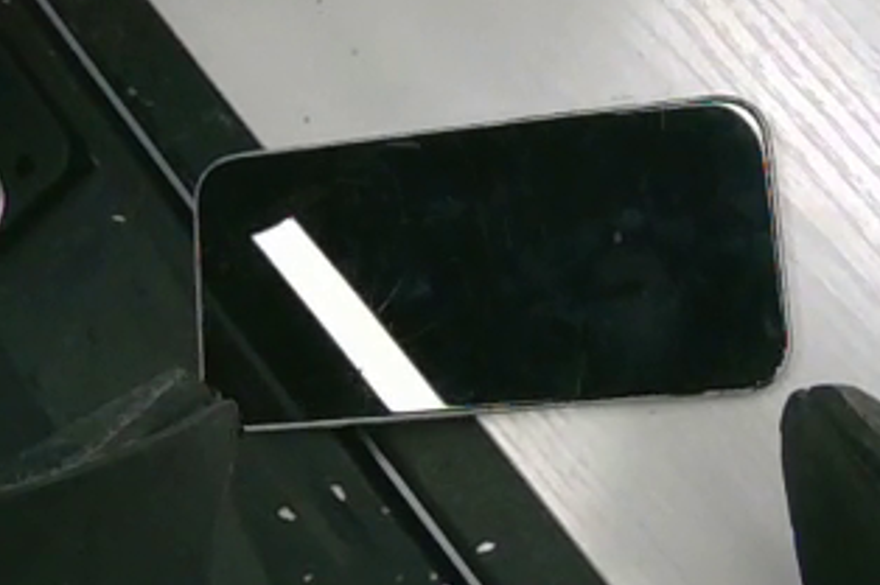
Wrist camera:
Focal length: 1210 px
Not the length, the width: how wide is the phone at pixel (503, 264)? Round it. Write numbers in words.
seven centimetres
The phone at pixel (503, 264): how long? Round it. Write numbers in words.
fifteen centimetres
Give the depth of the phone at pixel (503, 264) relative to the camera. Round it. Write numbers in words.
thirty centimetres
